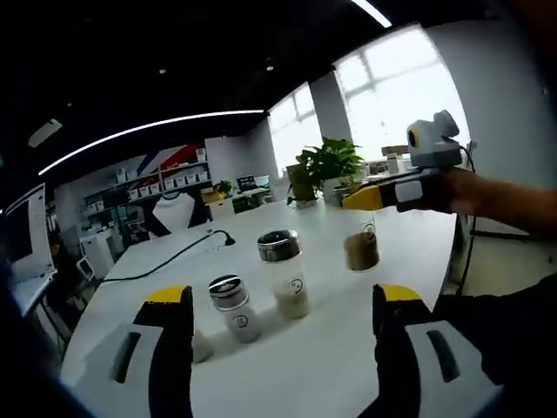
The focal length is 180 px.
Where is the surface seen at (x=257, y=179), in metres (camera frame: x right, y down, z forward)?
(-0.545, -0.555, 3.647)

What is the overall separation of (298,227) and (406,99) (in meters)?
2.228

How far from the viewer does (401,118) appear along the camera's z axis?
1.761 meters

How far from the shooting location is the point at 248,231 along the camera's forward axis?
0.743 metres

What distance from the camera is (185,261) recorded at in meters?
0.505

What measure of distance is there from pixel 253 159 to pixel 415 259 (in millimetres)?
5411

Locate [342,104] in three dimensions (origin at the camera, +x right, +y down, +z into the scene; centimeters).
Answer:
(88.8, -157.1, 237.3)

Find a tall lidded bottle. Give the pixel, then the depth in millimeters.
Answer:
(285, 275), 214 millimeters

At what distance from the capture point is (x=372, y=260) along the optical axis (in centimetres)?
22.4

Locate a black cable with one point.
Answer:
[167,260]

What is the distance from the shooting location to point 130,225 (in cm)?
334.0

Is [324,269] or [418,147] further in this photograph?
[324,269]

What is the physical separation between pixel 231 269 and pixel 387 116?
2.507m

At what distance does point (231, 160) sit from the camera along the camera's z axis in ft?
16.732

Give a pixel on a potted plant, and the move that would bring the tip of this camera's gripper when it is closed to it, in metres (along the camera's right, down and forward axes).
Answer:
(326, 165), offset (0.230, -0.272, 0.820)

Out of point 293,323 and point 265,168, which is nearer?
point 293,323

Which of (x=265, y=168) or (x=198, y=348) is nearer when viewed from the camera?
(x=198, y=348)

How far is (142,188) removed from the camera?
3812mm

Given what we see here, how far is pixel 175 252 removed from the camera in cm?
60.6

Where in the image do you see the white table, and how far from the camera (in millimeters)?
[313, 357], 154 millimeters

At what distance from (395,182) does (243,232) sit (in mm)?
654
